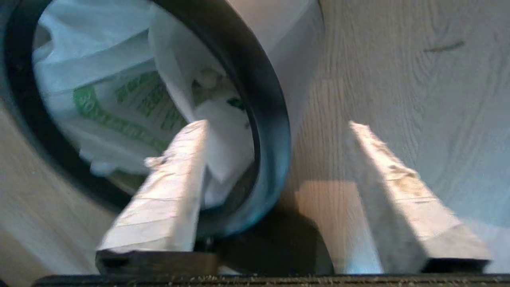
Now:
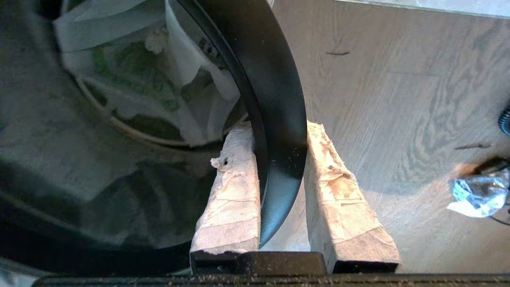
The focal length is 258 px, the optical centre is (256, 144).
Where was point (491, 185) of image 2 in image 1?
out of view
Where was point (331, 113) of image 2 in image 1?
[442, 131]
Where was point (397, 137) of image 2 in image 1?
out of view
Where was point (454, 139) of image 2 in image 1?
out of view
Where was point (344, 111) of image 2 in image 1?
[464, 126]
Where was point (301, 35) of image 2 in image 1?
[381, 36]
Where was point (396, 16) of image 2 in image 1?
out of view
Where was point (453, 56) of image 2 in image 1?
out of view
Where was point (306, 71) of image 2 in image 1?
[396, 80]
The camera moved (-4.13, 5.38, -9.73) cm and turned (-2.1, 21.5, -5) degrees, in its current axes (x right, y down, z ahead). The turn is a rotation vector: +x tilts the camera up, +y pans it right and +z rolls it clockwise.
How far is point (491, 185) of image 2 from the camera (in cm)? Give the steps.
Same point in image 1: out of view, so can't triangulate
Depth by eye: about 68.5 cm
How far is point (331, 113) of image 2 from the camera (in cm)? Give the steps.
Same point in image 1: (442, 131)
Lens distortion: small
Corrected for the turn = (442, 131) rotated by (2.1, -21.5, 5) degrees = (323, 134)
Parallax in y = 134 - 113 = 21 px
Pixels from centre = 134 - 144 = -10 px
Depth = (focal length * move down - pixels from centre * move ahead) / parallax = (258 * 5.38 - (-10) * (-9.73)) / 21 = (1388.04 - 97.3) / 21 = 1290.74 / 21 = 61.5 cm
